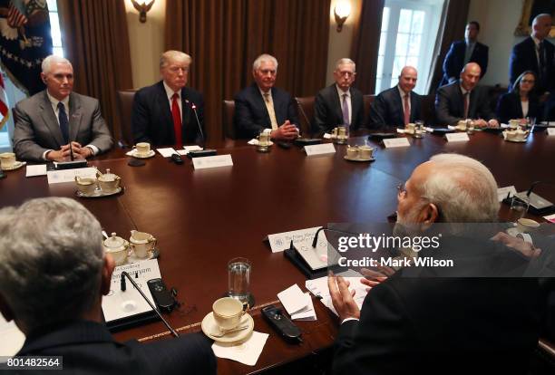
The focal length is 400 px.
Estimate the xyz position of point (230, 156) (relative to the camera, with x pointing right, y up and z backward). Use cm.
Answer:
(-27, 18, -230)

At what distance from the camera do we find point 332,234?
4.71 ft

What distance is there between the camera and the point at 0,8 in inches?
131

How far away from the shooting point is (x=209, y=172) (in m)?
2.08

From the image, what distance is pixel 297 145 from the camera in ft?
8.80

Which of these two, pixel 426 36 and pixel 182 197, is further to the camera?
pixel 426 36

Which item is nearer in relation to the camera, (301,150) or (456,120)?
(301,150)

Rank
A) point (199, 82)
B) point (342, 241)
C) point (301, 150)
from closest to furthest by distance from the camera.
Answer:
1. point (342, 241)
2. point (301, 150)
3. point (199, 82)

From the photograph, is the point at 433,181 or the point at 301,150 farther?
the point at 301,150

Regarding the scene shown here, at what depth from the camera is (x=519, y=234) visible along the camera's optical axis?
1481mm

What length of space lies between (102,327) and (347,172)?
5.57 feet

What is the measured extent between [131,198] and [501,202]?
5.41 feet

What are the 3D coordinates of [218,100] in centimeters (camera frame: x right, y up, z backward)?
(-70, 102, -471)

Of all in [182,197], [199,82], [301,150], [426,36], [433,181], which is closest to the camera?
[433,181]

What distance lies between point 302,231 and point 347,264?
206 millimetres

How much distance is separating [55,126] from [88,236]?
87.9 inches

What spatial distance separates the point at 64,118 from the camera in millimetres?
2564

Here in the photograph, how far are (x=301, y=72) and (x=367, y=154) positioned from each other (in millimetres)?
3055

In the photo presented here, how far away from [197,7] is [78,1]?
1152 mm

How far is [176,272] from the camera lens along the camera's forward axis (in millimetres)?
1188

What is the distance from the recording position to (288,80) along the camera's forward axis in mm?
5086

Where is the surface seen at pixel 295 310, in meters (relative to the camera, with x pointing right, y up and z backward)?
(0.05, -0.32, -1.05)

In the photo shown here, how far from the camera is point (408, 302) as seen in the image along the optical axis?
83 centimetres
